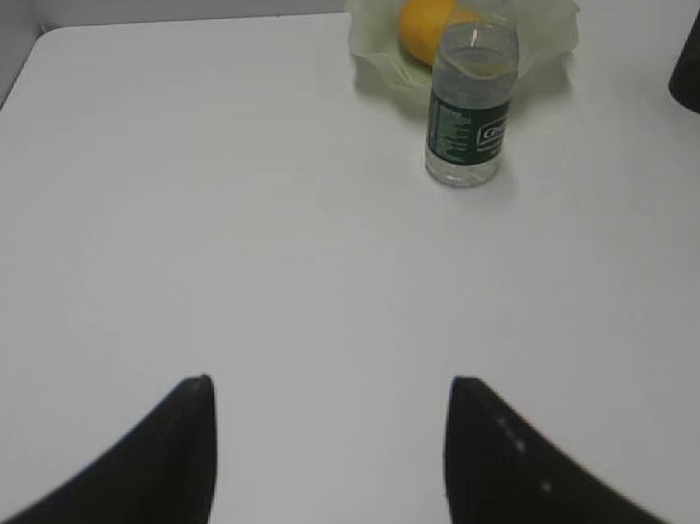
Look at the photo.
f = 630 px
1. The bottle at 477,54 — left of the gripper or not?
No.
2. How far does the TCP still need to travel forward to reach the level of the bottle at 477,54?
That'd be 13.5 in.
